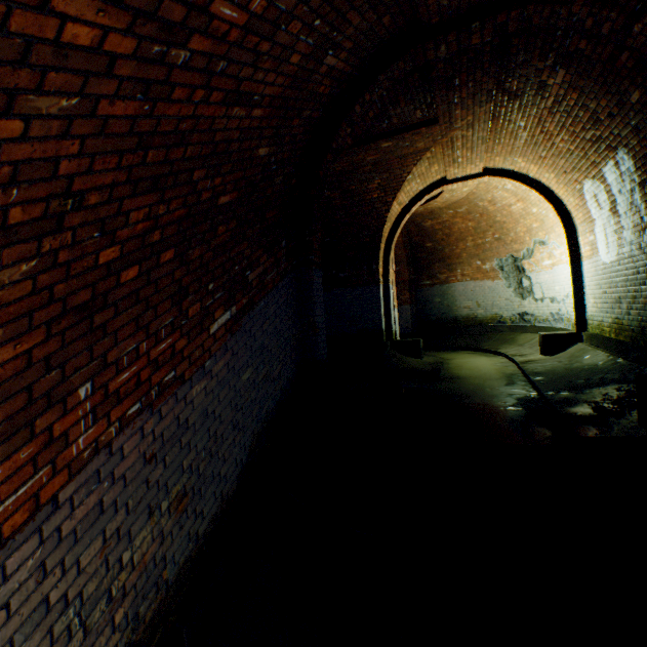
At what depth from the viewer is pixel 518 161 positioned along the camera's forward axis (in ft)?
23.8

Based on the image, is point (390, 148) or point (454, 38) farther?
point (390, 148)

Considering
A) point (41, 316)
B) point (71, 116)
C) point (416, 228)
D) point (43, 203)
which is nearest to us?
point (71, 116)

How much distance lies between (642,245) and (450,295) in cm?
789

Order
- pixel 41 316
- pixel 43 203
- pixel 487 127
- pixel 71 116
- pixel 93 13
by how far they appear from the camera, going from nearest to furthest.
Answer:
pixel 93 13, pixel 71 116, pixel 43 203, pixel 41 316, pixel 487 127

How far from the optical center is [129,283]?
6.94 feet

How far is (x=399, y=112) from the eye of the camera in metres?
5.17

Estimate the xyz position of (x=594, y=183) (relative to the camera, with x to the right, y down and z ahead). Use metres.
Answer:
(4.80, -2.49, 5.83)

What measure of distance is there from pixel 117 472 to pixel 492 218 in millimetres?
11565

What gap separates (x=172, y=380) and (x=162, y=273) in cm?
81

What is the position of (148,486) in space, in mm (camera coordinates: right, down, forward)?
(-1222, 1136, 2279)

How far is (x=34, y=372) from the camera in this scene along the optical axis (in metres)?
1.66

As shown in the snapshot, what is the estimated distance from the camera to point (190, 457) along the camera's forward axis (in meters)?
2.63

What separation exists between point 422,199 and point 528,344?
509 centimetres

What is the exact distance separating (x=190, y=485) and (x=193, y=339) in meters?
1.16

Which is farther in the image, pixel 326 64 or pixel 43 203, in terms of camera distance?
pixel 326 64

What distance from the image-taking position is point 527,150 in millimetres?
6617

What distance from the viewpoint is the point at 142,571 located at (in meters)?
2.20

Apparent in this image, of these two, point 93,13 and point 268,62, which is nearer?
point 93,13

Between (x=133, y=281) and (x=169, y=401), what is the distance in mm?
928

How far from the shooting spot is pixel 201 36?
1664 millimetres

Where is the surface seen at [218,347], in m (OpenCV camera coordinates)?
(-0.96, 0.22, 3.00)

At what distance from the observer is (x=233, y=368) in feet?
10.4
